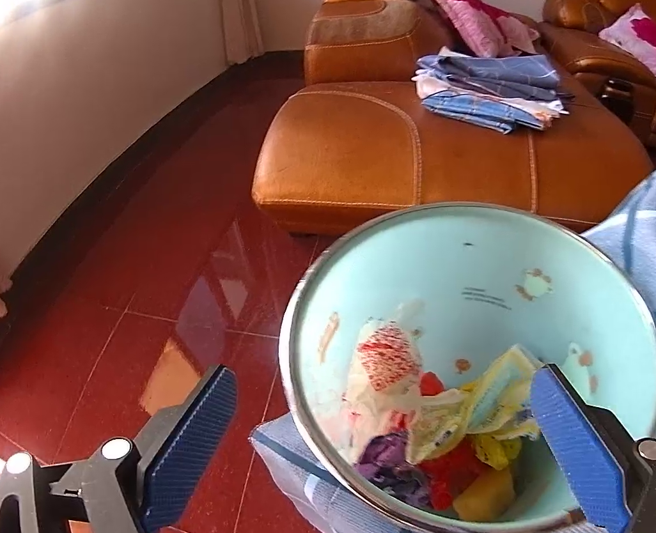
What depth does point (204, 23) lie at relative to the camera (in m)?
1.918

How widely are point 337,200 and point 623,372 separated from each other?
0.678 m

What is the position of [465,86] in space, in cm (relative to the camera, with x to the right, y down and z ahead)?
(31.7, -43.3, 83.4)

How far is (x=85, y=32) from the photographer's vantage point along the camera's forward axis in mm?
1139

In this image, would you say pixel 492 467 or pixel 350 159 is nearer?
pixel 492 467

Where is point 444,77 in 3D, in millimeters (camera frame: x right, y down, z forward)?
(273, -465, 855)

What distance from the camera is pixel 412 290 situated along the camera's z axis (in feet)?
1.010

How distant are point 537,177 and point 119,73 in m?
1.664

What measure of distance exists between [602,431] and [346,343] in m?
0.217

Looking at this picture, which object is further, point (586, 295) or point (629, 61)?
point (629, 61)

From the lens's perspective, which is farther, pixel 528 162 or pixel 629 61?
pixel 629 61

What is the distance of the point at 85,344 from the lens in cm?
94.1

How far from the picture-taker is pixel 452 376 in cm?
38.1

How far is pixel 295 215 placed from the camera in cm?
88.3

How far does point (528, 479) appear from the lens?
0.886ft

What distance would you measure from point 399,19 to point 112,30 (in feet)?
3.969

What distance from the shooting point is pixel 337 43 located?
1.029m

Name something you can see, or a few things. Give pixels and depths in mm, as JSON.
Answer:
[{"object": "mint-green bin", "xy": [447, 262], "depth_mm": 297}]
